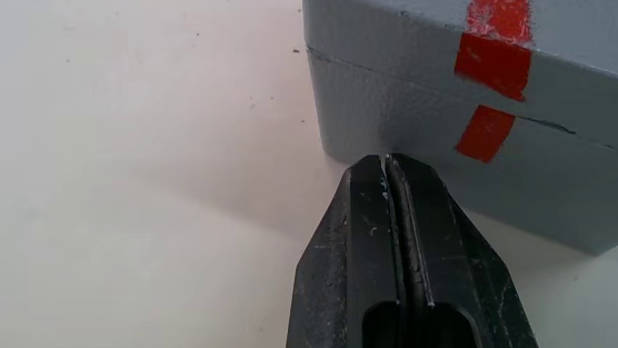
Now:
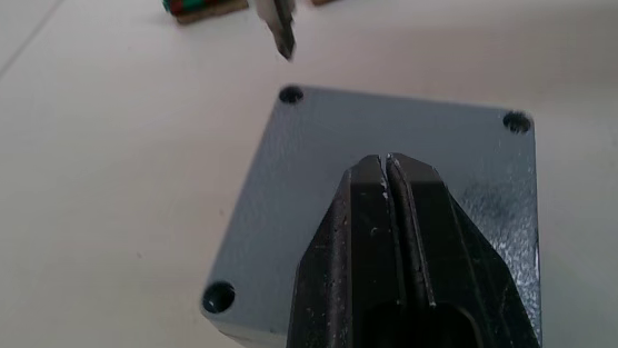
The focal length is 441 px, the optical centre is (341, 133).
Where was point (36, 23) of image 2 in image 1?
out of view
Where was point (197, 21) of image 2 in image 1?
out of view
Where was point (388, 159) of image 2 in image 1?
on the gripper
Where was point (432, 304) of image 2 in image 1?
on the gripper
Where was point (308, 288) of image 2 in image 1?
on the gripper
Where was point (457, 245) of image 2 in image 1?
on the gripper
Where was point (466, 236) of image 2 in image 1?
on the gripper
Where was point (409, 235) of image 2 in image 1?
on the gripper
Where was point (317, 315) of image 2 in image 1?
on the gripper
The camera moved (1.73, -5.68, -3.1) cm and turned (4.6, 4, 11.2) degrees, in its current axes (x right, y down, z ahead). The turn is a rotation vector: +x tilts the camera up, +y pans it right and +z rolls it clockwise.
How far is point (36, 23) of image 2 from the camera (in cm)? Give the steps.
Match in image 1: out of view, so can't triangulate
Estimated depth ≈ 27.1 cm
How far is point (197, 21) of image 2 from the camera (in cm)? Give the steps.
Match in image 1: out of view, so can't triangulate
Estimated depth ≈ 25.6 cm
